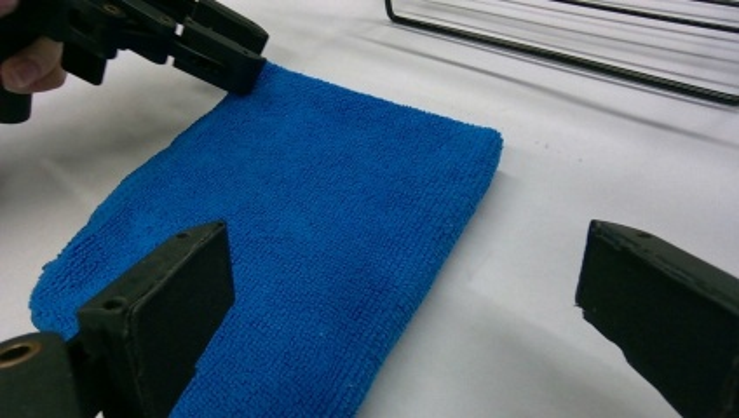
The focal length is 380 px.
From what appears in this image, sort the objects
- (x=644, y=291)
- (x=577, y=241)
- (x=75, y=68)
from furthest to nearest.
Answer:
(x=75, y=68) > (x=577, y=241) > (x=644, y=291)

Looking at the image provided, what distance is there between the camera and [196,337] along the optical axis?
0.07 meters

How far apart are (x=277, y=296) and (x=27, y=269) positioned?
13.8 centimetres

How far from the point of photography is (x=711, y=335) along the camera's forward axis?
0.06 meters

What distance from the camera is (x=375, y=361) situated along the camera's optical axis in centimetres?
11.8

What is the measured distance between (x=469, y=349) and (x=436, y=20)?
21.3cm

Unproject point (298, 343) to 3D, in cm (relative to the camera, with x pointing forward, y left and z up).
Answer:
(12.3, 2.3, -4.4)

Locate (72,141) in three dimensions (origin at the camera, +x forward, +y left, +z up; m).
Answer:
(0.238, 0.187, 0.042)

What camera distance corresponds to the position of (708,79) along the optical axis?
0.18 meters

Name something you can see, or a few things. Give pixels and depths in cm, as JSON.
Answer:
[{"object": "cloth", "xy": [305, 216], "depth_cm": 15.6}]

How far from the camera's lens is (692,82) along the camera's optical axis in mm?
179

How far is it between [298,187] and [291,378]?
8.0 cm

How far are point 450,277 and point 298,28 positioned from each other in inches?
8.71

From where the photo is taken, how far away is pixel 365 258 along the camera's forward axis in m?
0.14

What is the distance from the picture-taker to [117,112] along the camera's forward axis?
25.0cm

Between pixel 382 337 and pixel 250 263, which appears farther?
pixel 250 263

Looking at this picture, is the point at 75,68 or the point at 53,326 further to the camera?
the point at 75,68

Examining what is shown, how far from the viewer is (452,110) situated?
0.20 m
